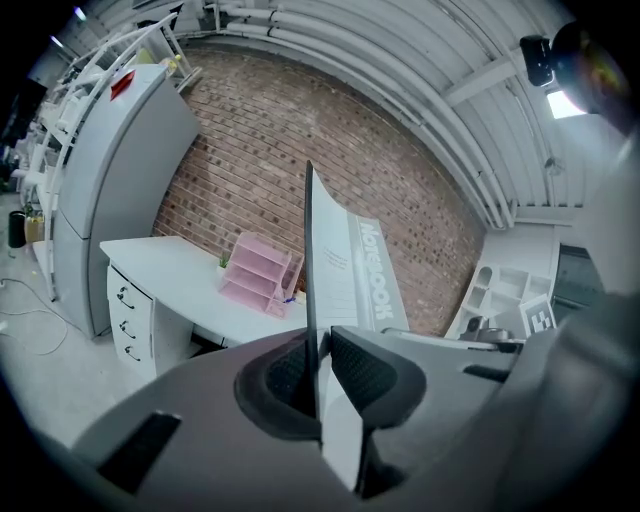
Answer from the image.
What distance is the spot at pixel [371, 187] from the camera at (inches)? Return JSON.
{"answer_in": 41.7}
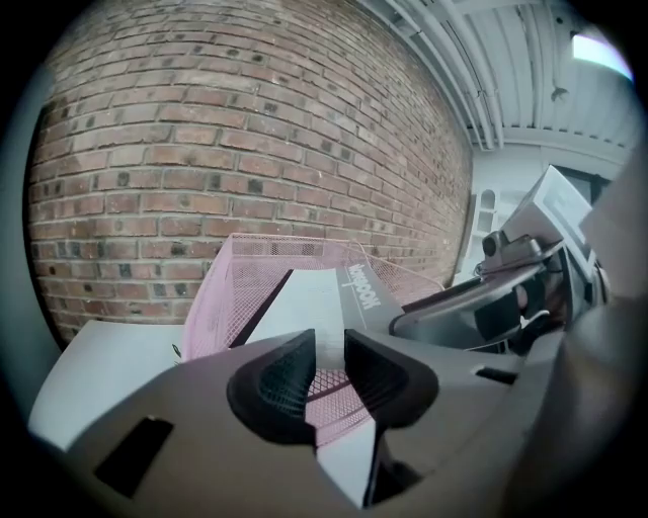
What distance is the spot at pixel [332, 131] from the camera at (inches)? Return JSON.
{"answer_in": 16.3}
